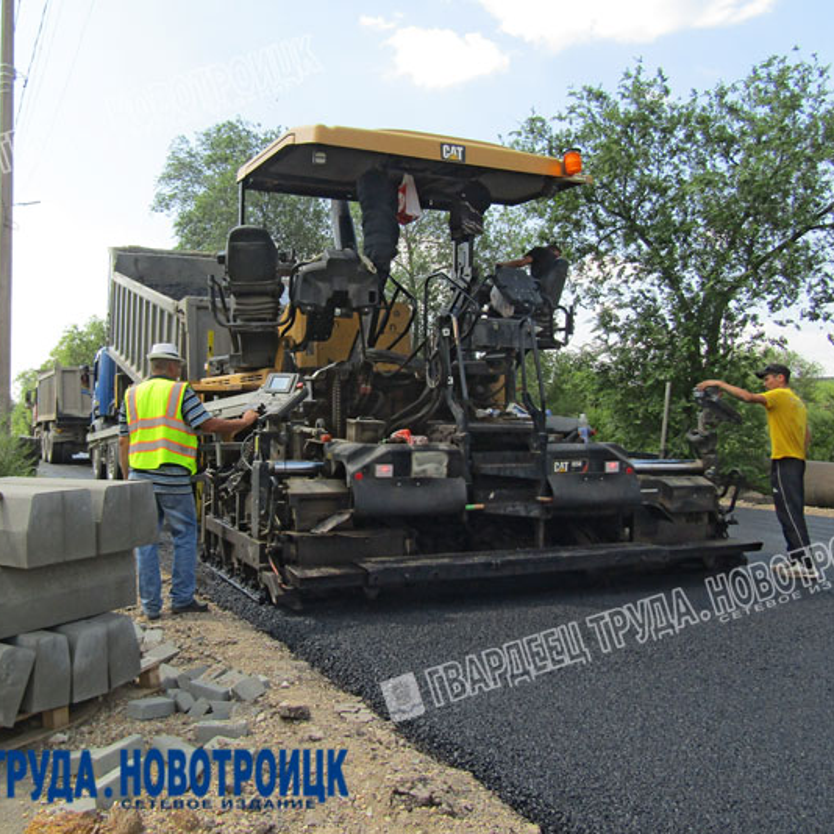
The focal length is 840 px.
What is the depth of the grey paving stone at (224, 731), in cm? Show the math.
Opposite edges: (192, 734), (248, 730)
Actual size ≈ 19.9 cm
Size in pixels = √((248 - 192)² + (734 - 730)²) = 56 px
Distance from the camera = focal length × actual size / size in pixels = 840 × 19.9 / 56 = 298.5 cm
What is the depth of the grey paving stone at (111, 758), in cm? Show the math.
Opposite edges: (91, 762), (144, 744)
Actual size ≈ 17.9 cm
Size in pixels = √((144 - 91)² + (762 - 744)²) = 56 px
Distance from the camera = focal length × actual size / size in pixels = 840 × 17.9 / 56 = 268.5 cm
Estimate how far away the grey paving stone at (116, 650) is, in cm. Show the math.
Opposite edges: (110, 613), (126, 683)
Actual size ≈ 28.5 cm
Size in pixels = √((126 - 110)² + (683 - 613)²) = 72 px
Distance from the camera = focal length × actual size / size in pixels = 840 × 28.5 / 72 = 332.5 cm
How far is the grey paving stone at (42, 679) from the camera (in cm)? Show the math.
Opposite edges: (40, 630), (40, 713)
Actual size ≈ 29.3 cm
Size in pixels = 713 - 630 = 83 px
Distance from the camera = focal length × actual size / size in pixels = 840 × 29.3 / 83 = 296.5 cm
